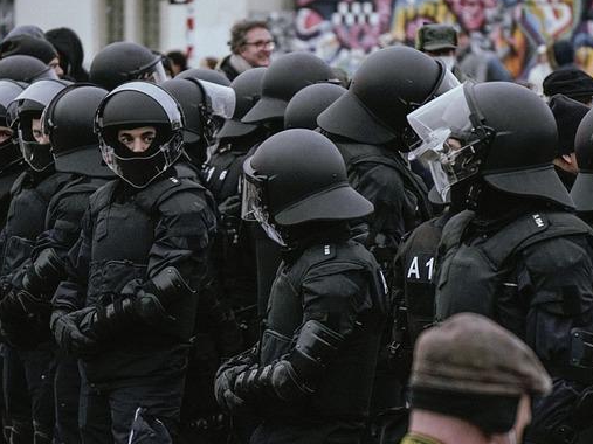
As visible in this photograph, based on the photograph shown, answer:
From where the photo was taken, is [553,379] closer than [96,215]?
Yes

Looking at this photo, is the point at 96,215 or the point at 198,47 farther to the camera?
the point at 198,47

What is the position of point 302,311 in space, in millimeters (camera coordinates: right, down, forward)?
(22, 331, 11484)

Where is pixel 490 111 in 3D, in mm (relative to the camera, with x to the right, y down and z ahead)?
(673, -383, 10755)

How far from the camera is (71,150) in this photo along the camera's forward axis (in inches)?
612

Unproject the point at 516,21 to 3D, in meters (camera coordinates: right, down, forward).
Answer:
(4.07, -3.72, 57.46)

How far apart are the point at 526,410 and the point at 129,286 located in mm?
7123

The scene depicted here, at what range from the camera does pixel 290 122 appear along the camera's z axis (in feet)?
50.3

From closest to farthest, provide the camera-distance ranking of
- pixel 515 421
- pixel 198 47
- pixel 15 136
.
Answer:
pixel 515 421 < pixel 15 136 < pixel 198 47

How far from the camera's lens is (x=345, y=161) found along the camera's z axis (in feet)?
45.8

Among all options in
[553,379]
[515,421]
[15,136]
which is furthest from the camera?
[15,136]

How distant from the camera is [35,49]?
873 inches

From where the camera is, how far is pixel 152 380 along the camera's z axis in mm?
13760

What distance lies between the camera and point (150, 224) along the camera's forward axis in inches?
543

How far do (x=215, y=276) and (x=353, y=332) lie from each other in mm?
3695

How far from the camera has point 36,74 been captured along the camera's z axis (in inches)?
797

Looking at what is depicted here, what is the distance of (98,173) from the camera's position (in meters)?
15.4

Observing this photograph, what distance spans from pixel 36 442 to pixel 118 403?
2.48 meters

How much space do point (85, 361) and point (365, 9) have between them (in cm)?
4700

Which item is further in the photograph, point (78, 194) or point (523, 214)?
point (78, 194)

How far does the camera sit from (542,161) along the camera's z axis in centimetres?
1075

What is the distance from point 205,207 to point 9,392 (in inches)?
117

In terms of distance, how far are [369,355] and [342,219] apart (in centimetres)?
52
